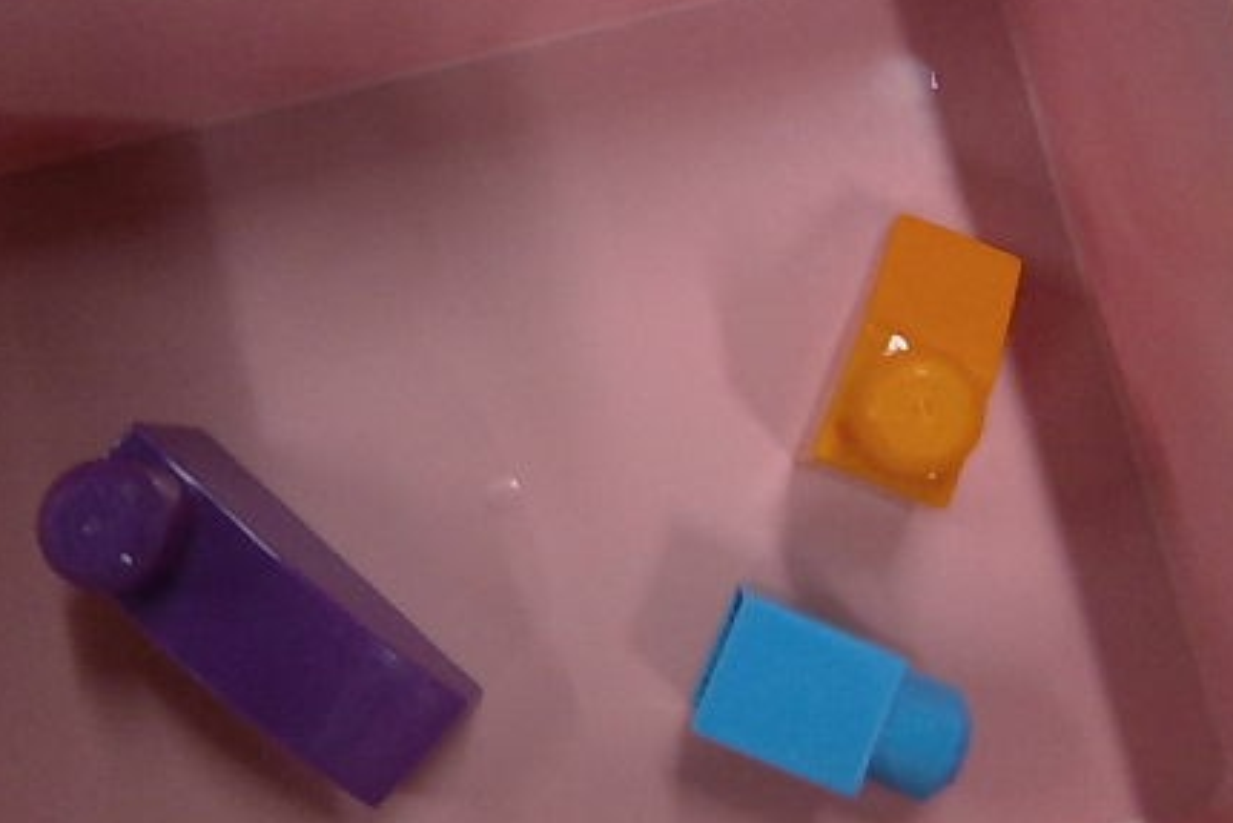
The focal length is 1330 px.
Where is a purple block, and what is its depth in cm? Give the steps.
Pixel: (256, 603)
Opposite edges: (82, 465), (437, 747)
Size in the image = sqrt((437 - 82)**2 + (747 - 465)**2) = 453 px
Physical size ~ 9.7 cm
Distance = focal length * physical size / size in the image = 1330 * 9.7 / 453 = 28.5 cm
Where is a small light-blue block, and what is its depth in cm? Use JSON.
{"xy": [830, 703], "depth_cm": 28.2}
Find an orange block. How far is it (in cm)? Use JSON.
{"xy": [919, 359], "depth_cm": 26.8}
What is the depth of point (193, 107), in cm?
32.8
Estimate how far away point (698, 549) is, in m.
0.319
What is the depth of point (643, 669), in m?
0.315
